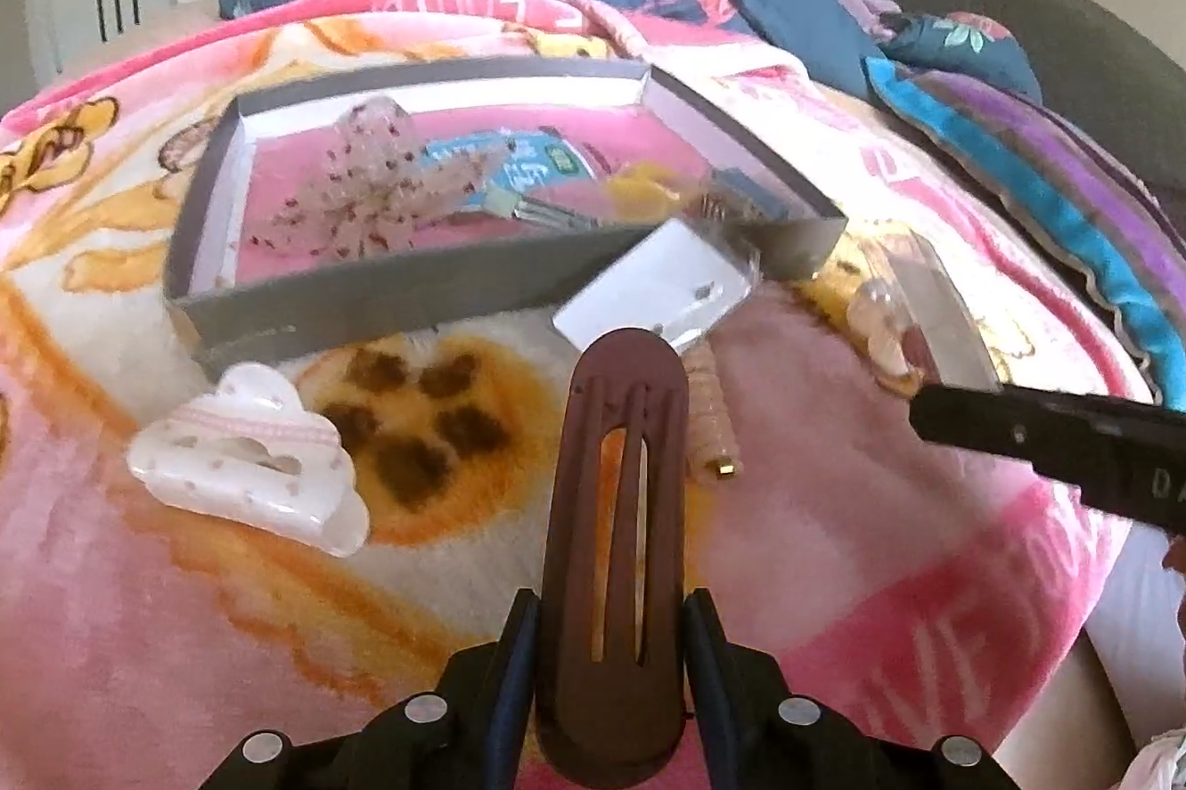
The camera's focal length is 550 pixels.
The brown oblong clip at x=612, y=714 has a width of 3.0 centimeters.
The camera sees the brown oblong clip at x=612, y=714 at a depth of 10.0 centimeters.
